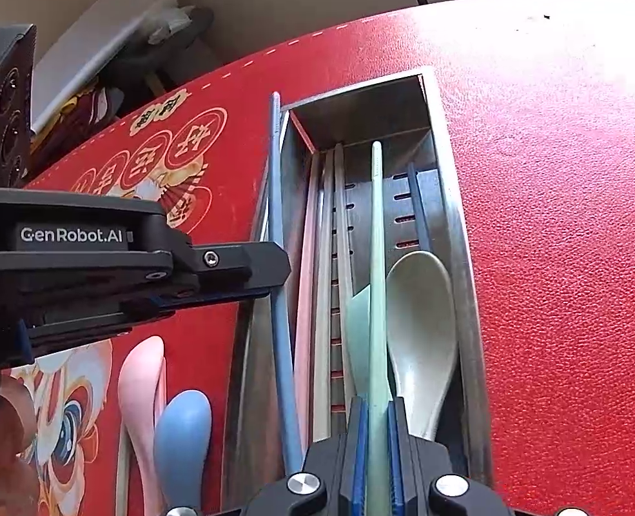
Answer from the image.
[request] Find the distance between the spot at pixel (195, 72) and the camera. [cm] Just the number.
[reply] 110.9
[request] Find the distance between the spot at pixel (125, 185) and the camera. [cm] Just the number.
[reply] 38.2
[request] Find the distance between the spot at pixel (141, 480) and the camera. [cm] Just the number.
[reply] 19.1
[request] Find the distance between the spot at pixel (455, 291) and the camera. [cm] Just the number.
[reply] 12.9
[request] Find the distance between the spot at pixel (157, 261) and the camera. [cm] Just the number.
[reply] 9.4
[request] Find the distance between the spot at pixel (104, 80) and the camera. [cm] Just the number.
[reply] 85.0
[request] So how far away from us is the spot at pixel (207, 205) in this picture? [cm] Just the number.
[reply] 28.9
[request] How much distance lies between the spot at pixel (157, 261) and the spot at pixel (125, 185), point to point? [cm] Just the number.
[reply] 34.1
